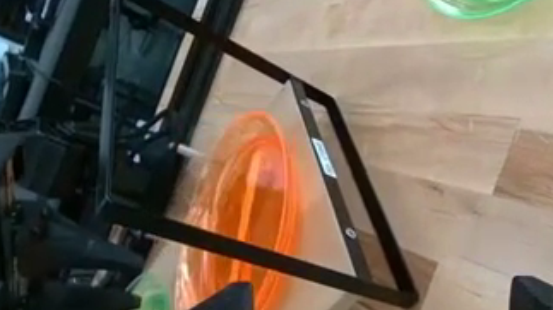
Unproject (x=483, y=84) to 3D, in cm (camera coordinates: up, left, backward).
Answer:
(4.1, -12.2, -32.2)

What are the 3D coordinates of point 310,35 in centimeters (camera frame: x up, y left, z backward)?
(11.0, -3.4, -52.9)

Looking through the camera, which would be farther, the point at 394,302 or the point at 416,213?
the point at 416,213

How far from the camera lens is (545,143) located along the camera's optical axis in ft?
0.892

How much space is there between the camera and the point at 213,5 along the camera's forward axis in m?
0.749

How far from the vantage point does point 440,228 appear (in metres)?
0.310

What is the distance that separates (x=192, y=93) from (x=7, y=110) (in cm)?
41.6

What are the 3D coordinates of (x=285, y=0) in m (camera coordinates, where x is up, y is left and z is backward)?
(0.161, -0.011, -0.605)

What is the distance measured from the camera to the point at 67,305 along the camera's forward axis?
37.7 centimetres

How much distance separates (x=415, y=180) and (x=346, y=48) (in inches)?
6.41

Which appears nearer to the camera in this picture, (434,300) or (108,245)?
(434,300)

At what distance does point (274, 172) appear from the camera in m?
0.393

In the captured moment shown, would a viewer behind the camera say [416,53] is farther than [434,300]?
Yes

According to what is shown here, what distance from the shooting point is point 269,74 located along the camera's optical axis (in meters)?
0.428

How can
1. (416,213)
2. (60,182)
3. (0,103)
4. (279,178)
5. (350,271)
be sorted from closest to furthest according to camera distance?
(350,271)
(416,213)
(279,178)
(60,182)
(0,103)

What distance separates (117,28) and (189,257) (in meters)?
0.191

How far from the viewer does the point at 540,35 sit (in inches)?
11.80

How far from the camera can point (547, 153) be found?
0.269 metres

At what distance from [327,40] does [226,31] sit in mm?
241

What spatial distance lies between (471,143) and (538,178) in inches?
2.09

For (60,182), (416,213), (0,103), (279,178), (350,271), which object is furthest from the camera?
(0,103)

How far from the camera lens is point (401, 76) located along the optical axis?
0.391 metres

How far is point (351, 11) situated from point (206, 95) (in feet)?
0.898
